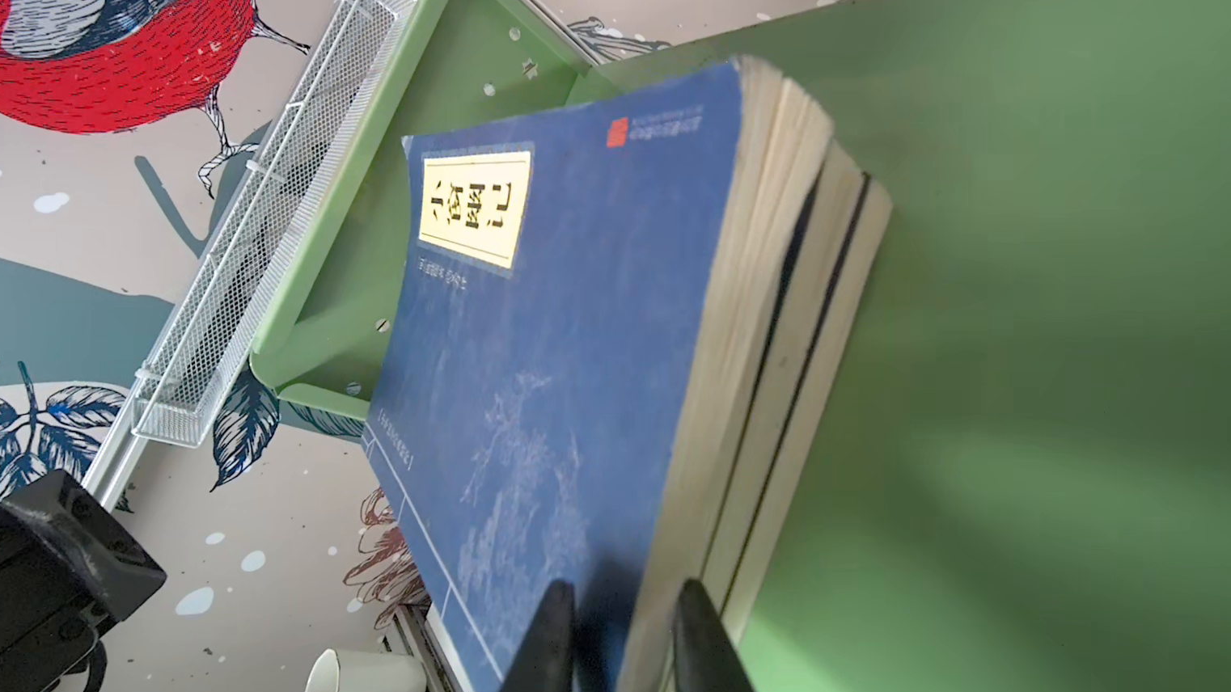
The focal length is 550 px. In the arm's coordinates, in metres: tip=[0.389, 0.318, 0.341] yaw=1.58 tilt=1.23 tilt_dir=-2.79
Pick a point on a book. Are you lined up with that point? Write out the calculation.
Book: at (644, 240)
Where the gripper would land, going straight down: (616, 606)
Gap right in the image ≈ 0.020 m
Gap up in the image ≈ 0.059 m
Image right, in the arm's axes = (cos(yaw), sin(yaw)) = (cos(1.58), sin(1.58)) = (-0.009, 1.000)
Image up, in the arm's axes = (-sin(yaw), cos(yaw)) = (-1.000, -0.009)
Move = gap right × image right + gap up × image up = 0.020 × (-0.009, 1.000) + 0.059 × (-1.000, -0.009) = (-0.059, 0.019) m
Target = tip + move = (0.389, 0.318) + (-0.059, 0.019) = (0.330, 0.337) m
Distance to move = √((-0.059)² + 0.019²) = 0.062 m
Lined up (within 0.02 m)? 0.062 ≥ 0.02, so no
